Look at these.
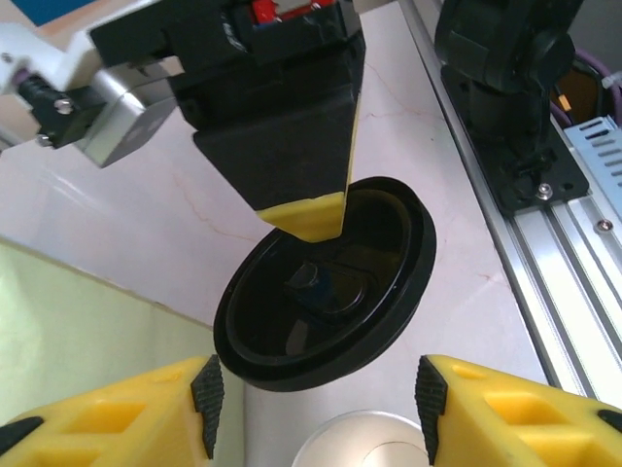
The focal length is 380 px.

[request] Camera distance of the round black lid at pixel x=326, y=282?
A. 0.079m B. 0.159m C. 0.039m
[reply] B
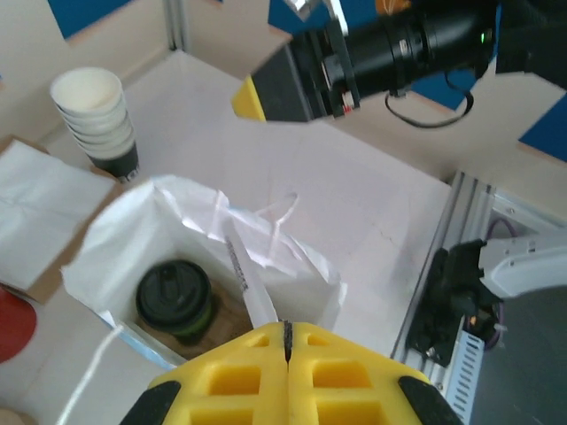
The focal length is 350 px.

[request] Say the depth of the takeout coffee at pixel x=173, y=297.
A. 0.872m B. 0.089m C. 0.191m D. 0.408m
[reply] D
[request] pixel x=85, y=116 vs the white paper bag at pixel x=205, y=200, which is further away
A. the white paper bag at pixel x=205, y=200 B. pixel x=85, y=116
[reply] B
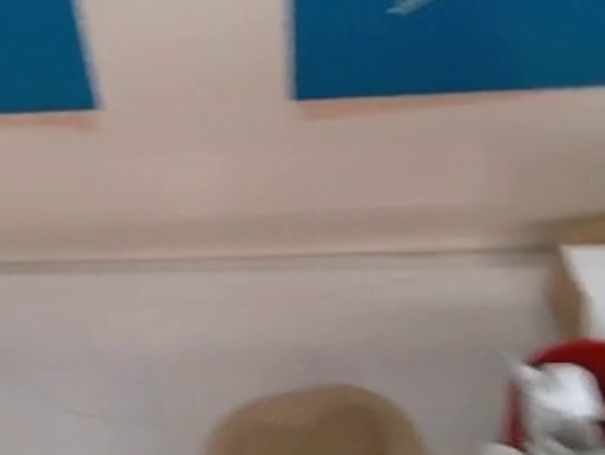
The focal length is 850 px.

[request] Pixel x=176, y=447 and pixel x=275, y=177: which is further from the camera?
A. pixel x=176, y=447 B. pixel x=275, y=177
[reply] B
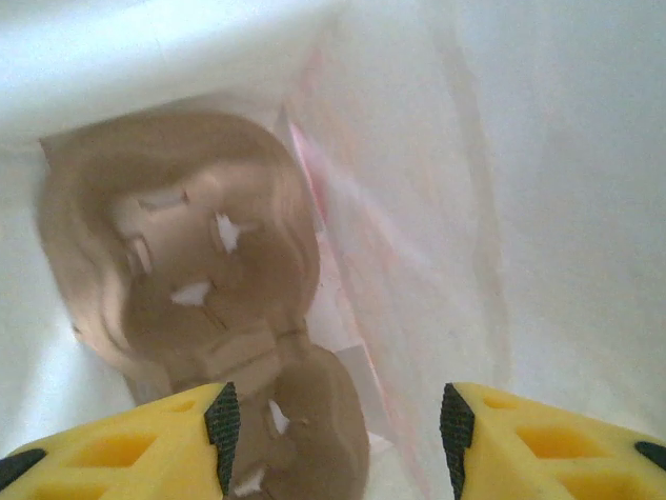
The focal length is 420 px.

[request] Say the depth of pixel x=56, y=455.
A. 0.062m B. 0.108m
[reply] A
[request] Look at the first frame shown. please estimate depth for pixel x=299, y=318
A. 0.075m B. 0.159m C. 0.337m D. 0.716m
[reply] B
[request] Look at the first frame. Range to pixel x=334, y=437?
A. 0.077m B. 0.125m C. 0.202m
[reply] C
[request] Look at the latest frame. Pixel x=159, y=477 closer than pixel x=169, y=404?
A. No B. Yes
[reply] B
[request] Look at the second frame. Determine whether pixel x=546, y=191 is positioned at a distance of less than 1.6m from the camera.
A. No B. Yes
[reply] B
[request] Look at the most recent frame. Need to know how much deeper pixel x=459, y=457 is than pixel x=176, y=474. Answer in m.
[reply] 0.021m.
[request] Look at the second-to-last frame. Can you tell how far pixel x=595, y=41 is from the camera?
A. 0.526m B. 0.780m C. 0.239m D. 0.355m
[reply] A
